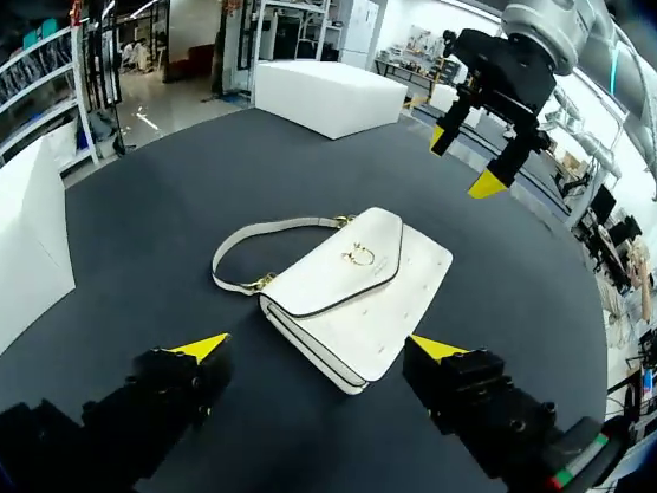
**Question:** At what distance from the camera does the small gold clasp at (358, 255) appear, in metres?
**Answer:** That's 0.269m.

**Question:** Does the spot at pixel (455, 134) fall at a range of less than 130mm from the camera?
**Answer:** nope

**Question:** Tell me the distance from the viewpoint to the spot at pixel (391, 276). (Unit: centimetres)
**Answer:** About 25.5cm.

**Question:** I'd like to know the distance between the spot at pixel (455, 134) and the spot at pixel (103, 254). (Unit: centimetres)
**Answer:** roughly 51.3cm

